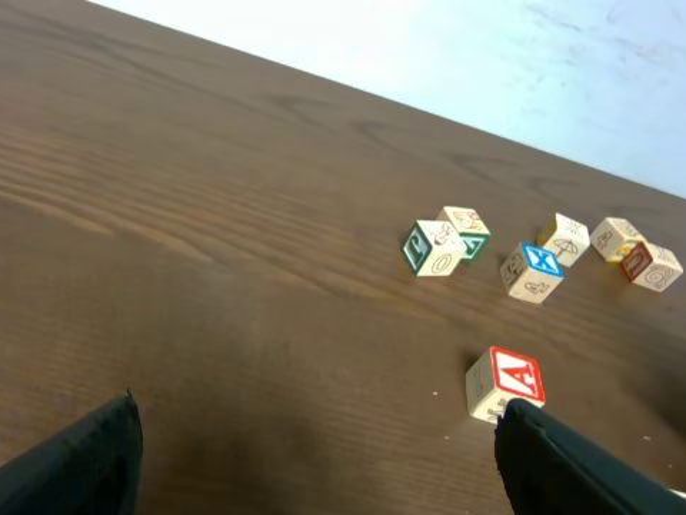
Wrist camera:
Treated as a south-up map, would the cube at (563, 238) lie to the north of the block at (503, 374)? no
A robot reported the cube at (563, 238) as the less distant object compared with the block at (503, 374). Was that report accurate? no
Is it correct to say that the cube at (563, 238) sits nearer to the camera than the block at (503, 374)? no
